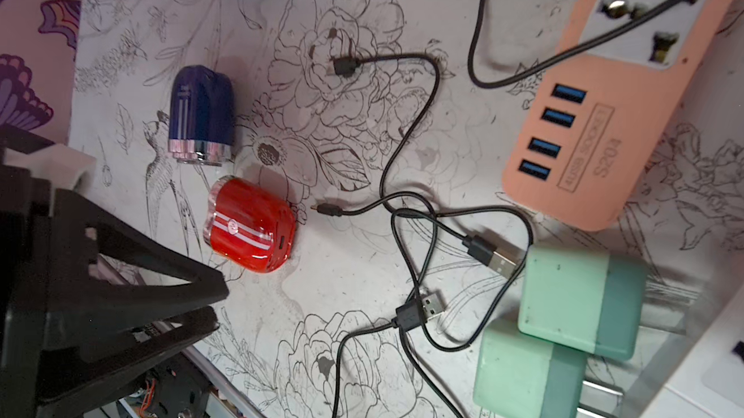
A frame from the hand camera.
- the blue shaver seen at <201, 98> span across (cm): 5
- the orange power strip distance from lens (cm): 15
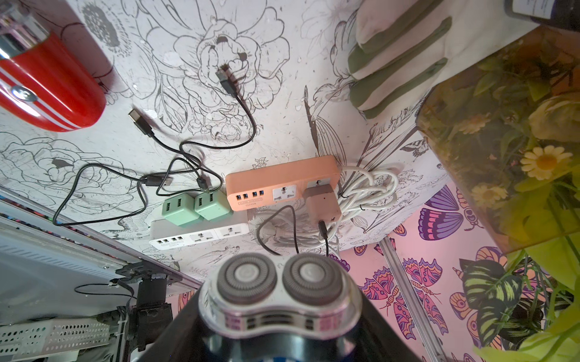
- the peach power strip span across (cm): 5
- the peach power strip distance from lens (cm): 27
